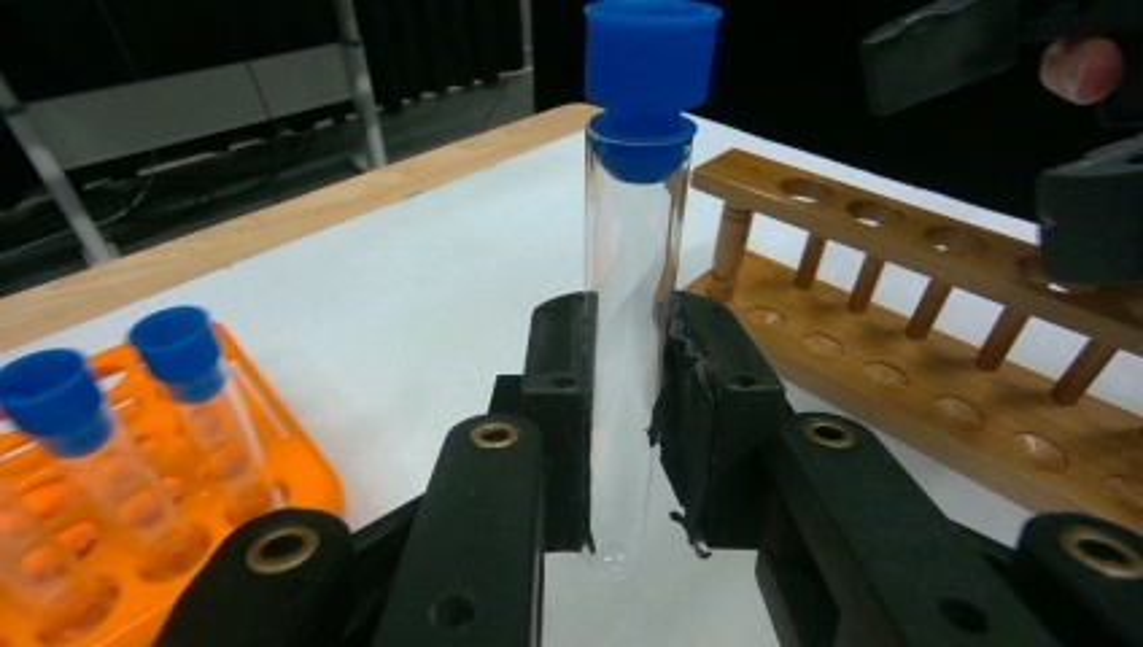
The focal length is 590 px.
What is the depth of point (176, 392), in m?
0.135
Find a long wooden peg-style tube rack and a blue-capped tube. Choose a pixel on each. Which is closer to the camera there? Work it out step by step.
Long wooden peg-style tube rack: pixel (1009, 424), depth: about 23.8 cm
Blue-capped tube: pixel (648, 36), depth: about 5.6 cm
Depths: 5.6 < 23.8
Closer: blue-capped tube
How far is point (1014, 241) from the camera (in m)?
0.215
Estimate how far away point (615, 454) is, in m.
0.089
